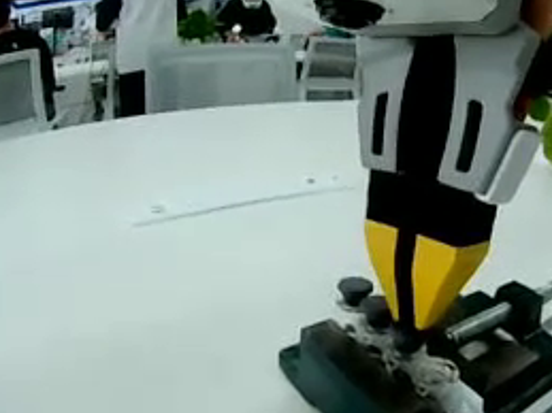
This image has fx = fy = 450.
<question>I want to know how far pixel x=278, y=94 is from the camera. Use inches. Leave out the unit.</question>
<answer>56.4</answer>
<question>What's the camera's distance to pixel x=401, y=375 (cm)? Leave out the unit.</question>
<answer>18.9</answer>
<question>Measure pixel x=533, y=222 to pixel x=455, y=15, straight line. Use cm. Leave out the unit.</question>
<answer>42.4</answer>
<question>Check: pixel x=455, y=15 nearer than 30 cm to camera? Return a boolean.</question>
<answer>true</answer>
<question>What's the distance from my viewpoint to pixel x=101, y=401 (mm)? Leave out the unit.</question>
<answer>238</answer>
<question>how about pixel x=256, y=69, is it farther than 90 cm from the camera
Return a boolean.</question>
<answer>true</answer>
